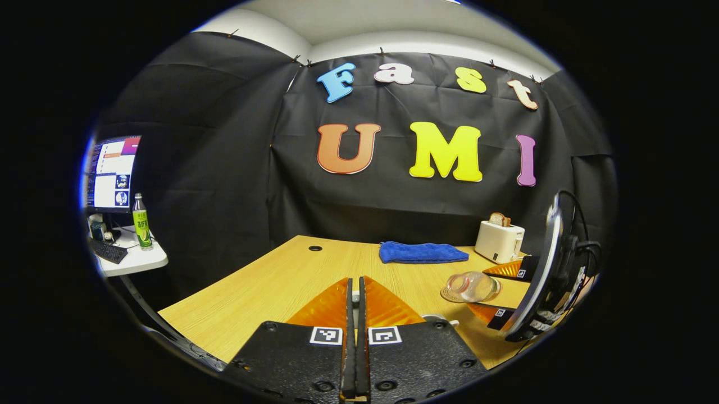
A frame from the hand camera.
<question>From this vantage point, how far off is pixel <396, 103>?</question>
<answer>Around 75.6 cm</answer>
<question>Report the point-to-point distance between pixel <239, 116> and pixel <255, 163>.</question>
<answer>Around 26.4 cm</answer>
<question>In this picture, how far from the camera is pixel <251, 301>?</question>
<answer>Around 25.2 cm</answer>
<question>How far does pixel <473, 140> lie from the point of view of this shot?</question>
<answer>Around 66.5 cm</answer>
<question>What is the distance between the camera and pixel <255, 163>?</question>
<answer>Around 68.6 cm</answer>
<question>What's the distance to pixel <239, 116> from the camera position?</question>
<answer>Around 55.2 cm</answer>
